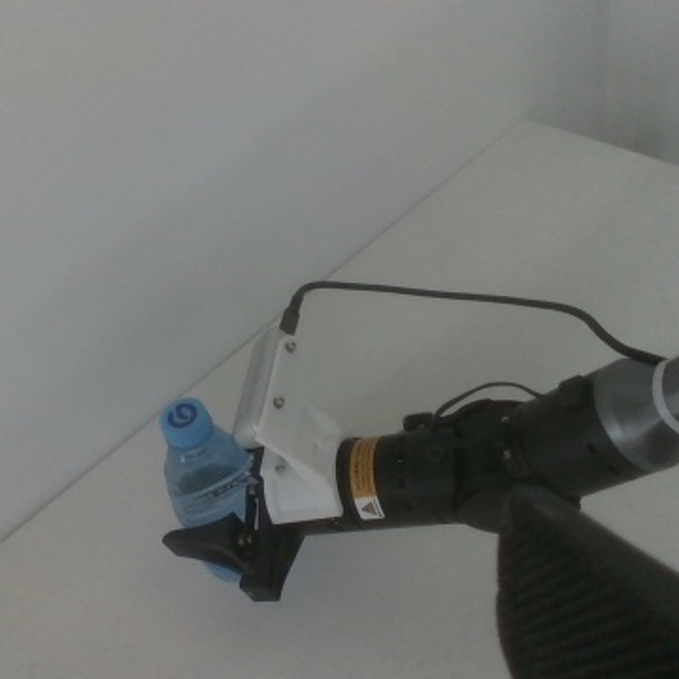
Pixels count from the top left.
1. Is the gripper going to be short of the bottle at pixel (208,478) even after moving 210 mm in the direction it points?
yes
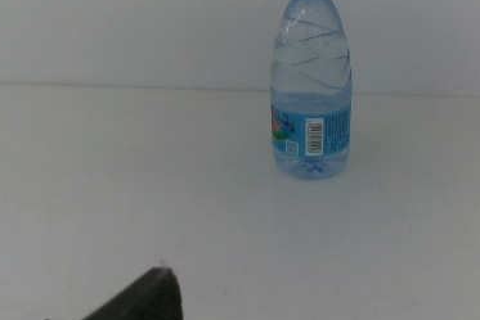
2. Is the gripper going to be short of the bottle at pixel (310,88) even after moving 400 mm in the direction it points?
no
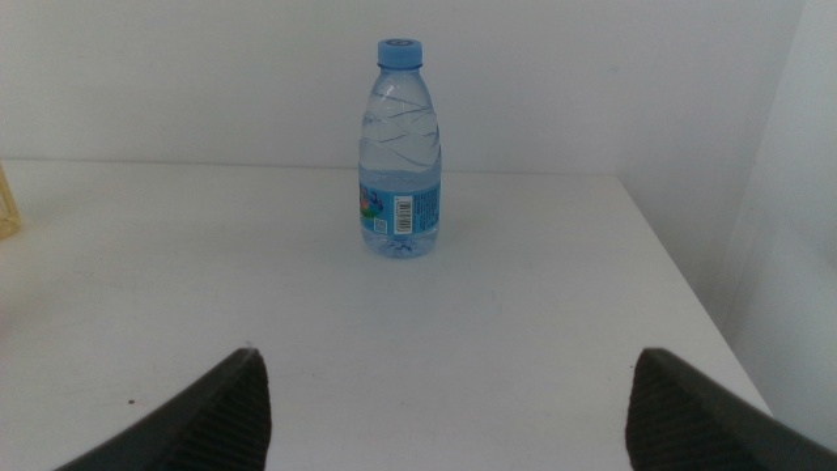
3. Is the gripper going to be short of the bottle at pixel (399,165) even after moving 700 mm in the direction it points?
no
